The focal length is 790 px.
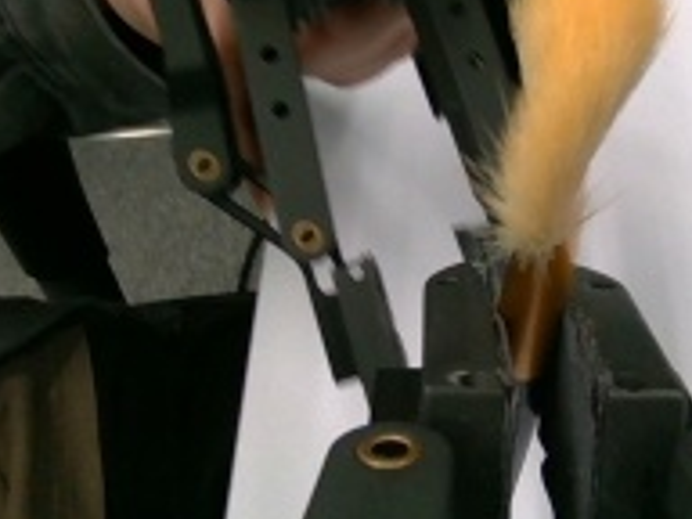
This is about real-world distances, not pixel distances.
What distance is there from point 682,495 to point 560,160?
36 millimetres

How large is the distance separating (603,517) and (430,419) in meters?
0.02

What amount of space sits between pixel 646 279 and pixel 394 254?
0.306 ft

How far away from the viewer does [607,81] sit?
7.8cm

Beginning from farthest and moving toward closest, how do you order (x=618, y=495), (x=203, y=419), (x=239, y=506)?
1. (x=203, y=419)
2. (x=239, y=506)
3. (x=618, y=495)

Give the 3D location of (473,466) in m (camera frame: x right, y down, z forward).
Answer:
(0.013, 0.020, 0.076)

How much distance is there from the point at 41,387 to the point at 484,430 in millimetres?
375

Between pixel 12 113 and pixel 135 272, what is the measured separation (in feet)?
2.97

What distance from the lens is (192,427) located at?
0.42 m

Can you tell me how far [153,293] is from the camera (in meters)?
1.15

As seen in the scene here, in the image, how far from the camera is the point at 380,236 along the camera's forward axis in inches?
12.01

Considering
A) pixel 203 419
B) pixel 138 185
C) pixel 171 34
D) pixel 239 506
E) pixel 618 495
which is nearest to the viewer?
pixel 618 495

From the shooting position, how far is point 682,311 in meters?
0.26

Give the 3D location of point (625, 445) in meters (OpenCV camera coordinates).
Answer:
(0.026, 0.018, 0.071)

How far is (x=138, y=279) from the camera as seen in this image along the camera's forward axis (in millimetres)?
1172

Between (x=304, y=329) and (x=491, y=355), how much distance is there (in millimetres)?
211

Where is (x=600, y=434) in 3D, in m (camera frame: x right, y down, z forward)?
(0.024, 0.017, 0.072)

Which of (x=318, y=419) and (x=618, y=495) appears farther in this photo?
(x=318, y=419)

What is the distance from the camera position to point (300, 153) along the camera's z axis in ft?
0.49

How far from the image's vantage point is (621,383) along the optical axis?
74 millimetres

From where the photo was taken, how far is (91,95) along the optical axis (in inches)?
11.24

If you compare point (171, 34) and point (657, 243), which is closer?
point (171, 34)

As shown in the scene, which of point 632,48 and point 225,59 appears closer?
point 632,48
